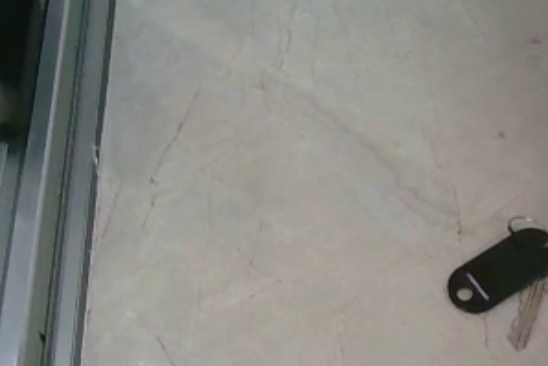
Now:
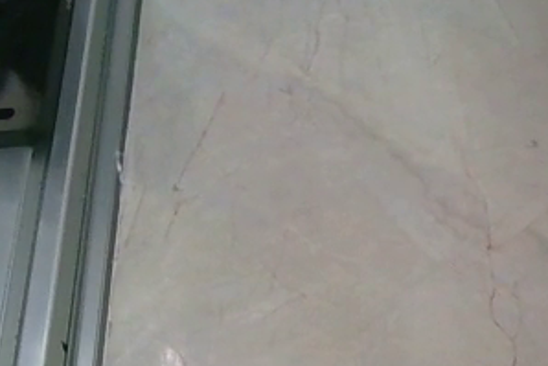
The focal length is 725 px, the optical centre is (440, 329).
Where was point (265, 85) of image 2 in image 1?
[239, 81]
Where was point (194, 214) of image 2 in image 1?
[170, 204]
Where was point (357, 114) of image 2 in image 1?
[330, 108]
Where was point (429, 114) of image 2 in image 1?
[399, 108]
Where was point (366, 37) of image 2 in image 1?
[337, 36]
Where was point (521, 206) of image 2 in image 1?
[490, 194]
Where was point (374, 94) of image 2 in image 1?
[345, 89]
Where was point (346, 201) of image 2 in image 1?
[320, 190]
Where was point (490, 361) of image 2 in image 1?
[463, 340]
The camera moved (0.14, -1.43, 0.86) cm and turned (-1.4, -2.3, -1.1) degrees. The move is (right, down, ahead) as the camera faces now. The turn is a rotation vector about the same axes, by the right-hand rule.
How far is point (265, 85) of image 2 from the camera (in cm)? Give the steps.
In image 1: (239, 81)
Lens distortion: small
Corrected for the turn = (239, 81) rotated by (1.4, 2.3, 1.1) degrees = (273, 60)
Disparity in y = 60 - 85 = -25 px
Pixels from centre = 60 - 329 = -269 px
Depth = (focal length * move down - pixels from centre * move ahead) / disparity = (725 * (-1.43) - (-269) * 0.86) / (-25) = (-1036.75 - (-231.34)) / (-25) = -805.41 / (-25) = 32.2 cm
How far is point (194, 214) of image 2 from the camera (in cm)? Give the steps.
In image 1: (170, 204)
Lens distortion: small
Corrected for the turn = (170, 204) rotated by (1.4, 2.3, 1.1) degrees = (204, 183)
Disparity in y = 183 - 214 = -31 px
Pixels from centre = 183 - 329 = -146 px
Depth = (focal length * move down - pixels from centre * move ahead) / disparity = (725 * (-1.43) - (-146) * 0.86) / (-31) = (-1036.75 - (-125.56)) / (-31) = -911.19 / (-31) = 29.4 cm
